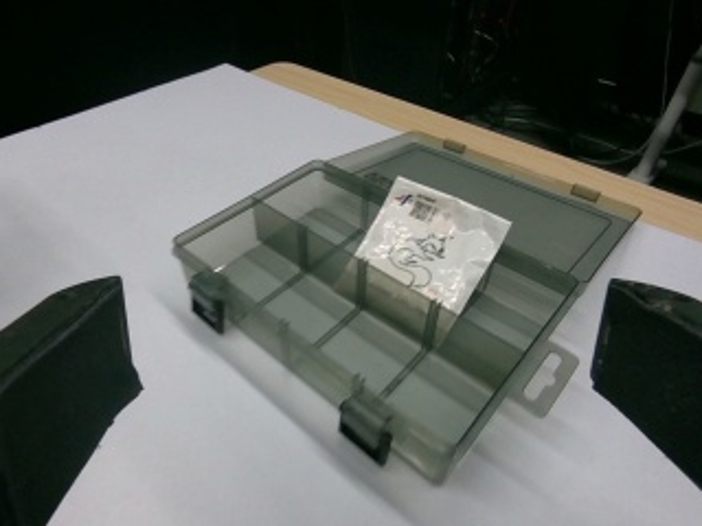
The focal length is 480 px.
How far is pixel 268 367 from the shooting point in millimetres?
265

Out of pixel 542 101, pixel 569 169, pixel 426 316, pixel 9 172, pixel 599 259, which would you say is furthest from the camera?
pixel 542 101

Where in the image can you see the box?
(292, 318)

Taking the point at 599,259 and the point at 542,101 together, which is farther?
the point at 542,101

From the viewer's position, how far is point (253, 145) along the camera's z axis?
448 millimetres

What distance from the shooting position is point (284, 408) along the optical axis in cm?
24.5

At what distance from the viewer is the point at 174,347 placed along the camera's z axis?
0.272 metres

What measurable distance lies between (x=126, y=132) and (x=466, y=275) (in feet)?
1.214

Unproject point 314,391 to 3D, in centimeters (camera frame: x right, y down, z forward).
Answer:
(-2.0, 6.8, 25.4)

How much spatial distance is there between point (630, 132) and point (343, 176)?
1863 millimetres

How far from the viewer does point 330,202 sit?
366mm

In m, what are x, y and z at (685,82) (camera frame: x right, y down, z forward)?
(0.904, -0.492, 1.352)

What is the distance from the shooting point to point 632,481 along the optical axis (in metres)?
0.226

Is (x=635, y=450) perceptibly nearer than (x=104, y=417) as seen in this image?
No

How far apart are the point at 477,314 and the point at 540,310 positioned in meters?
0.038

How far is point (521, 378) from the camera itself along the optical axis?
222 mm

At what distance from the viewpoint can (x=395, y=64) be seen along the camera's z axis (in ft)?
5.122

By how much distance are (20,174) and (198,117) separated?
17.6 centimetres
